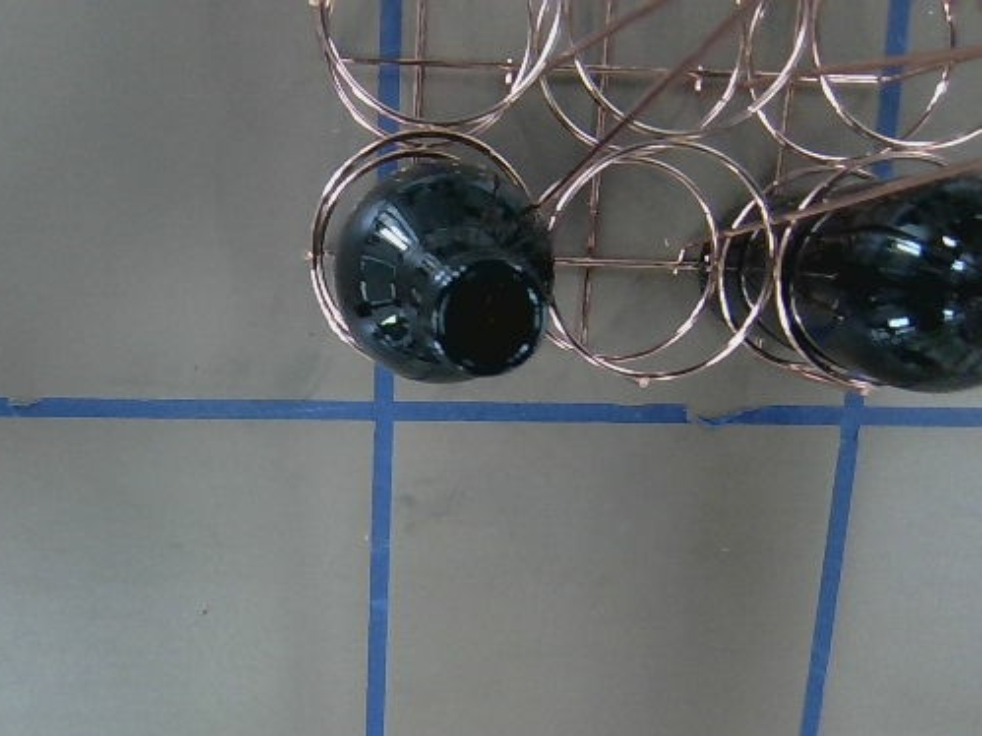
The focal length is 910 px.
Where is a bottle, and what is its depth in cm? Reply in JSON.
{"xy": [878, 274], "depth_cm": 29.1}
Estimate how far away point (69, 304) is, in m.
0.45
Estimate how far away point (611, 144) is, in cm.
41.1
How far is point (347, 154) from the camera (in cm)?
42.9
